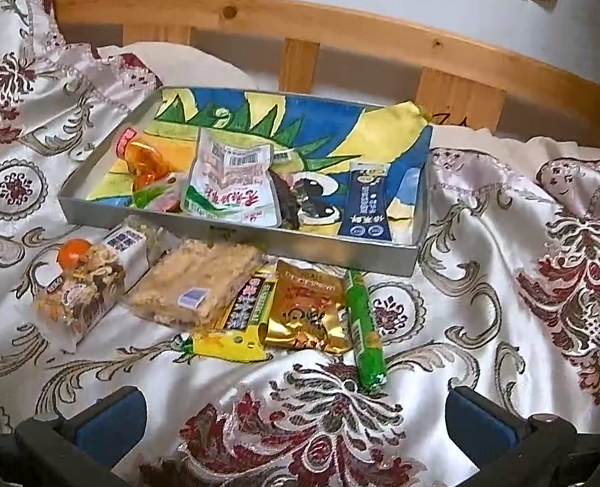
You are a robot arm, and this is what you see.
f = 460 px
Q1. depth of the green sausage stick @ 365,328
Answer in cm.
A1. 30.6

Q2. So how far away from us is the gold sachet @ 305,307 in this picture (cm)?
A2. 33.7

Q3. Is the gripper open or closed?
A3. The gripper is open, with its two jaws spread wide apart.

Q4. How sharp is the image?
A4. Slightly soft, with fine print blurred

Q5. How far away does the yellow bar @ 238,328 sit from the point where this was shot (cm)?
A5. 31.3

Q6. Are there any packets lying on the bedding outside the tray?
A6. Yes, several packets are lying on the bedding in front of the tray.

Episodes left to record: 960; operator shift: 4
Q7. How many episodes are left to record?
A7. There are 960 episodes left to record.

